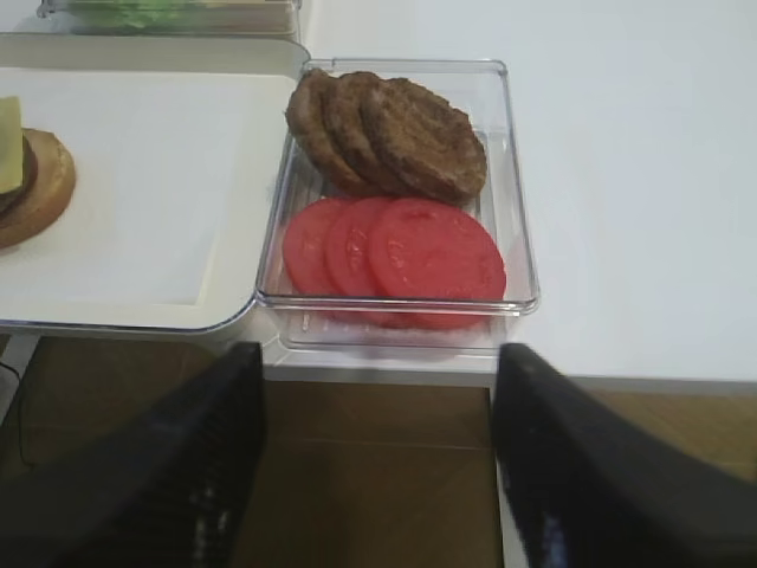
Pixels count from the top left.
### Suppose you drive the end effector forward by 10 centimeters. Would you still come up short of the yellow cheese slice near [12, 135]? Reply YES or NO.
YES

### How much do the fingers need to go left or right to get in line with the yellow cheese slice near [12, 135]?
left: 21.3 centimeters

